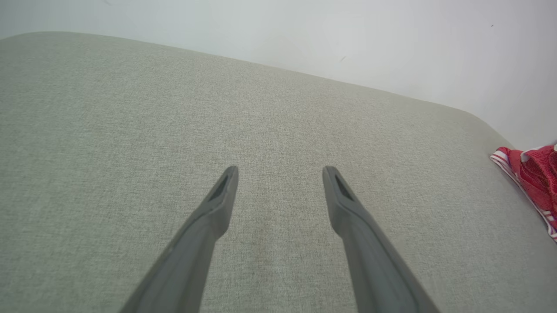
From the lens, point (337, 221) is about 8.2 centimetres away.
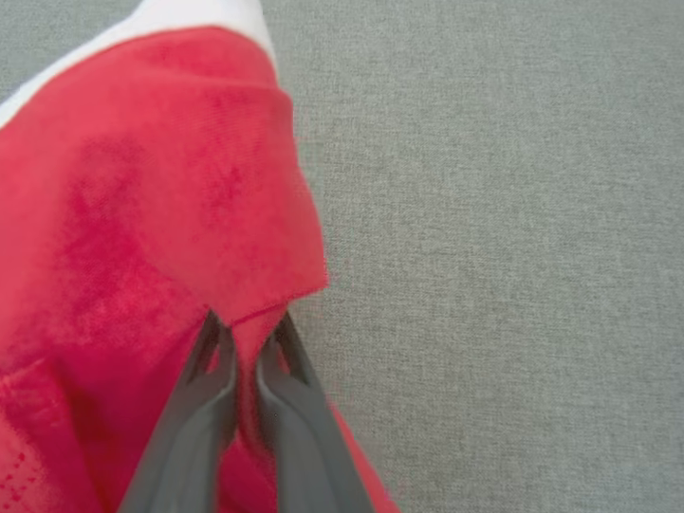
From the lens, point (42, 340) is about 9.7 centimetres away.
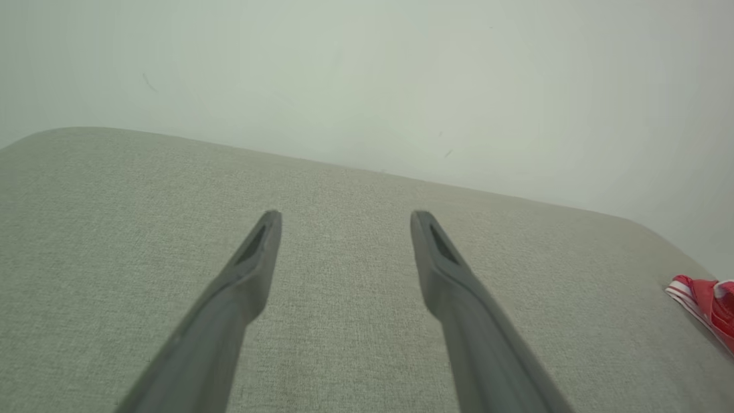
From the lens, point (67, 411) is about 15.8 centimetres away.
